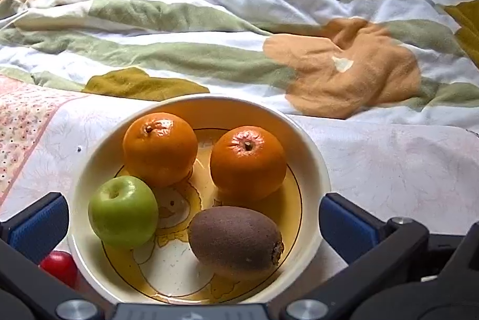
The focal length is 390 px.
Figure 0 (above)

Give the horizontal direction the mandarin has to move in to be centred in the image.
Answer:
right
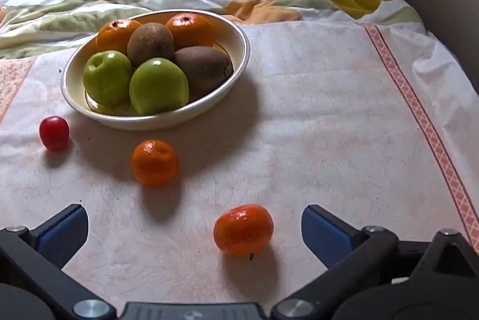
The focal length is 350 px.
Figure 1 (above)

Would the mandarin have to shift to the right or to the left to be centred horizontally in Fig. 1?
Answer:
right
